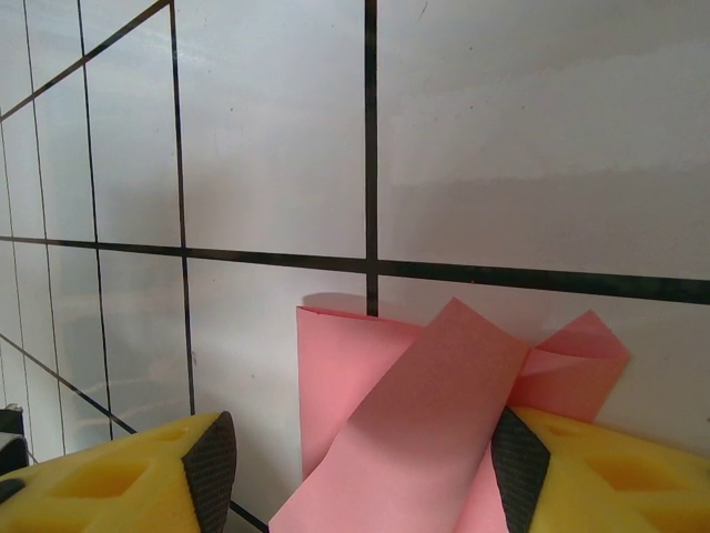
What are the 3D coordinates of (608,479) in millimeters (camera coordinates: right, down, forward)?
(42, 34, 72)

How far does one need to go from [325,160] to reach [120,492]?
0.090 metres

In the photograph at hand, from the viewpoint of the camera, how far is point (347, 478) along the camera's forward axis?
12.3cm

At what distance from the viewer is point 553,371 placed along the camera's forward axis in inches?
3.43

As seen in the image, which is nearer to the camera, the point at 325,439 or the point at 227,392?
the point at 325,439

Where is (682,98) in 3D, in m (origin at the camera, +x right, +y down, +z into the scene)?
(0.053, -0.028, 0.070)

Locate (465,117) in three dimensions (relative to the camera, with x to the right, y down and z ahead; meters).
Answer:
(0.024, -0.033, 0.094)

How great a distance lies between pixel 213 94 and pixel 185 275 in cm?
7.2

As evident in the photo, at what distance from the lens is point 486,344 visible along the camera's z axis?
9.4 centimetres

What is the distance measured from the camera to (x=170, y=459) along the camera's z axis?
2.76 inches

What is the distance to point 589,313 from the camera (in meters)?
0.082

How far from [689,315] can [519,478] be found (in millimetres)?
40

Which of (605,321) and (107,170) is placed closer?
(605,321)

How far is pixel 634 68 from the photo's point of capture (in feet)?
0.242

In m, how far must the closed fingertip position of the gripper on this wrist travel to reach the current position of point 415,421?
0.016

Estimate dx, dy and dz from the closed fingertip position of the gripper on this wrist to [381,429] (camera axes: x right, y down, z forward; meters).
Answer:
(0.005, 0.006, 0.018)

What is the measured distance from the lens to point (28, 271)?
351 mm

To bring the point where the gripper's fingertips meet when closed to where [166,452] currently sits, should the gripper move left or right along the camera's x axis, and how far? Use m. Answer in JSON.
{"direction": "left", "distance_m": 0.033}

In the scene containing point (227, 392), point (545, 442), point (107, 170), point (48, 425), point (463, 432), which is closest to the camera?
point (545, 442)

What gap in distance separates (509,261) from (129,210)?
18.9 cm

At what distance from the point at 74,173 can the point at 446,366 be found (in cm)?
25.9

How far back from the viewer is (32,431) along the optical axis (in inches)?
15.35

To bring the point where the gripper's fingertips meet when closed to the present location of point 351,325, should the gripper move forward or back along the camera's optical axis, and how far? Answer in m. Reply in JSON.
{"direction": "forward", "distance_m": 0.028}

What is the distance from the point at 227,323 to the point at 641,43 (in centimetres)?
14.3

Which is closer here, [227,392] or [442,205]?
[442,205]

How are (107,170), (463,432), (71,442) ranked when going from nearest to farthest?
(463,432) < (107,170) < (71,442)

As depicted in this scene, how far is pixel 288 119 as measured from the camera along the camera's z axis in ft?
0.431
